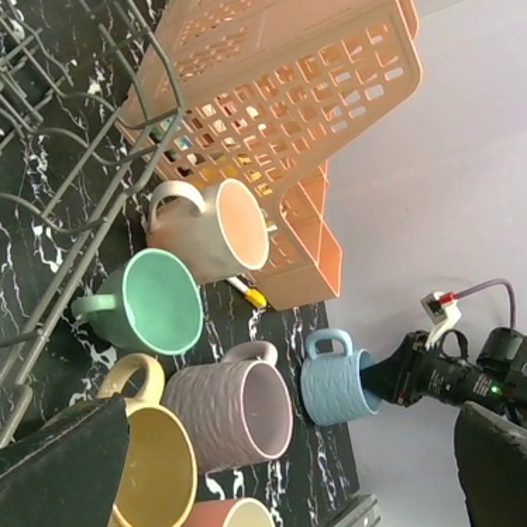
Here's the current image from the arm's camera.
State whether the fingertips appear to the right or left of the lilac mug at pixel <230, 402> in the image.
right
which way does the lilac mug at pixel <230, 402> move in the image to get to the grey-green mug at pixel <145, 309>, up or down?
up
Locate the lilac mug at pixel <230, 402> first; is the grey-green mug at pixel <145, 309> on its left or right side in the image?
left
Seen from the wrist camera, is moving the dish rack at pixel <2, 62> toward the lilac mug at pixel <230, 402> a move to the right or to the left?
right
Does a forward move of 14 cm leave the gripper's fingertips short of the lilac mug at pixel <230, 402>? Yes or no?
yes
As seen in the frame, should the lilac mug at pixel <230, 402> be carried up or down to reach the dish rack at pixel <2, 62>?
up
